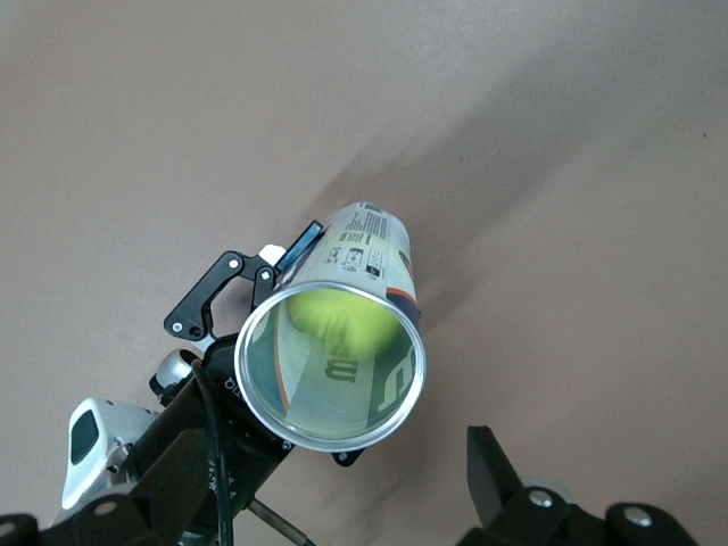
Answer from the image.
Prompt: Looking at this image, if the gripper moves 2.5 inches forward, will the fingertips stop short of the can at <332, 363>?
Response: nope

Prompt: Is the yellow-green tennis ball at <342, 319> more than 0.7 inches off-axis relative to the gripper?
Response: yep

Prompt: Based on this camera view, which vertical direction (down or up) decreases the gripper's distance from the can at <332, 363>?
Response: up

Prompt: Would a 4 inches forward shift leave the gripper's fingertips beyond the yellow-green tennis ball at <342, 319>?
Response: yep

